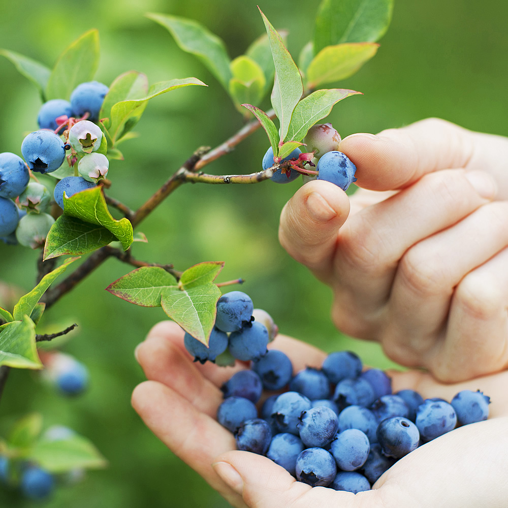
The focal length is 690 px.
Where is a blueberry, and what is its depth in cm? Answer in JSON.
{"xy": [43, 151], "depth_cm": 23.3}
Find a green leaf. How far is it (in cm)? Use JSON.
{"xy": [283, 80], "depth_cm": 23.7}
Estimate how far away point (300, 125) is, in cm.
23.7
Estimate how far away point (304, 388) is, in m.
0.322
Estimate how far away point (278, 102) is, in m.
0.242
